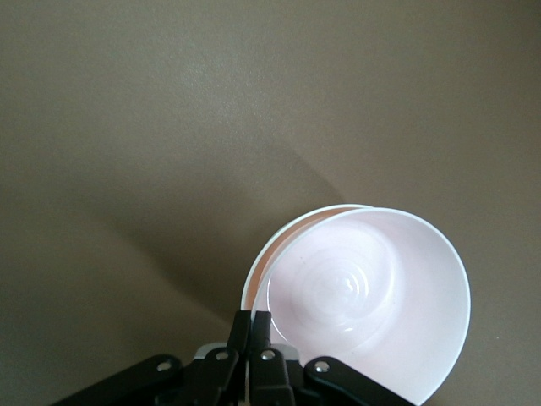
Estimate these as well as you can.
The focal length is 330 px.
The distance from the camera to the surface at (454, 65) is 0.228 metres.
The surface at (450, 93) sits 0.230 metres from the camera.
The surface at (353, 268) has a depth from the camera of 0.204 metres.
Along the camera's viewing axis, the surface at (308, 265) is 0.201 metres out.
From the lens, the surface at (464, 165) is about 0.238 metres away.
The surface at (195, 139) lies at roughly 0.209 metres from the camera.
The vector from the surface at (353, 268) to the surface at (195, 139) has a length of 0.129 metres.
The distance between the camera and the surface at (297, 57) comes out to 0.213 metres.
